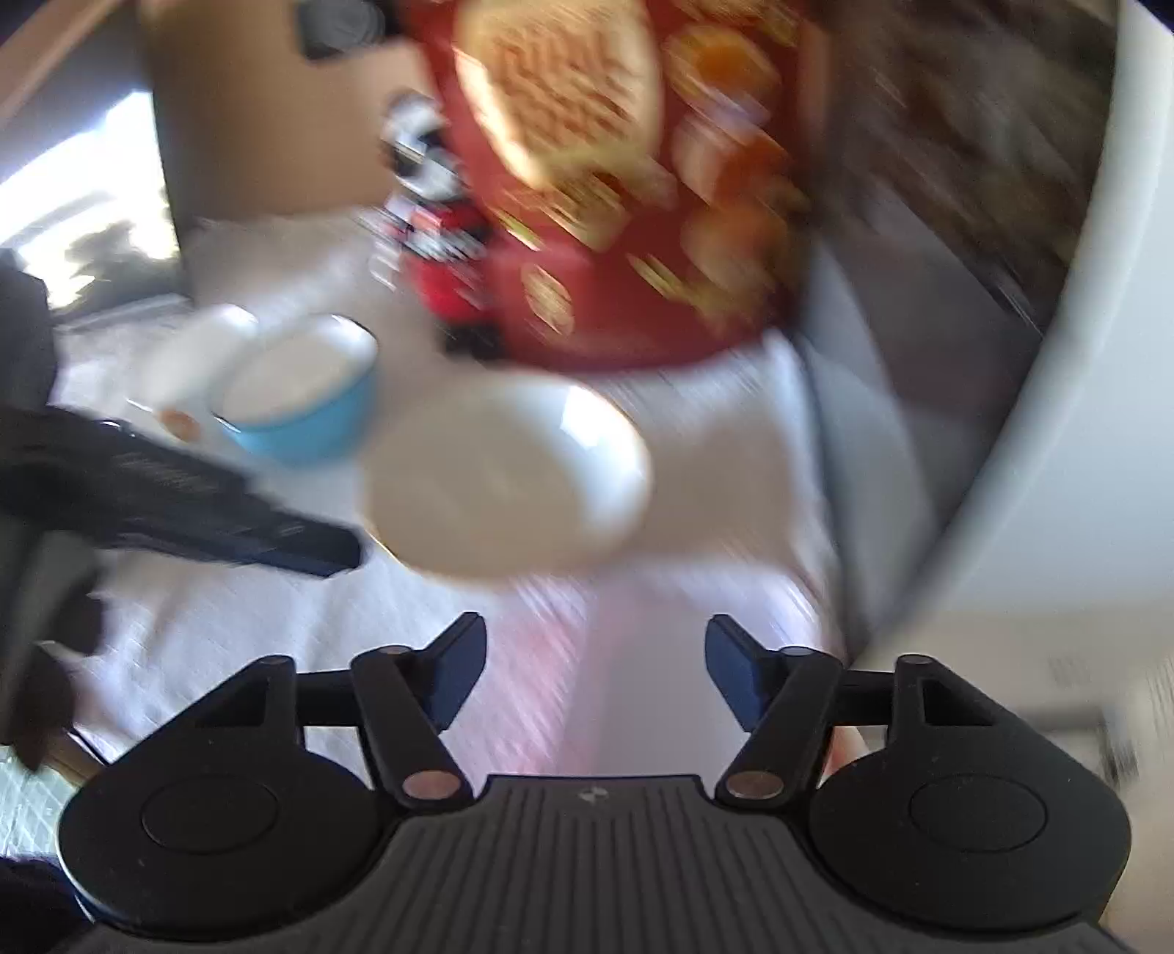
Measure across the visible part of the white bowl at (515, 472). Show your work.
True size ≈ 15.7 cm
Edge pixels: (368, 495), (648, 454)
Size in pixels = √((648 - 368)² + (495 - 454)²) = 283 px
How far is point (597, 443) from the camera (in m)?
0.32
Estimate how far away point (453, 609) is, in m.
0.30
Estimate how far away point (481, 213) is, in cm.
37.5
